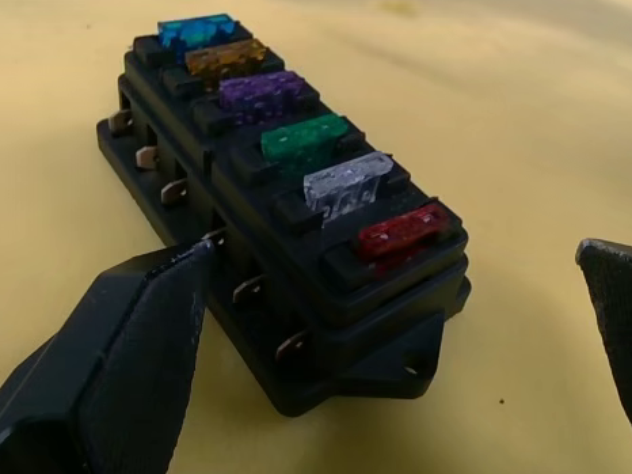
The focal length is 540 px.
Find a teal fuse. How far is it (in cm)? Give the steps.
Pixel: (179, 35)
Edge pixels: (161, 42), (232, 33)
Size in the image = sqrt((232 - 161)^2 + (42 - 33)^2) = 72 px
Physical size ≈ 2.0 cm
Depth = focal length * physical size / size in the image = 540 * 2.0 / 72 = 15.0 cm
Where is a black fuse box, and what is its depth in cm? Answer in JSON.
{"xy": [324, 321], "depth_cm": 9.8}
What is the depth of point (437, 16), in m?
0.259
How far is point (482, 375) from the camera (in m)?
0.122
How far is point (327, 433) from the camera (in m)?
0.109
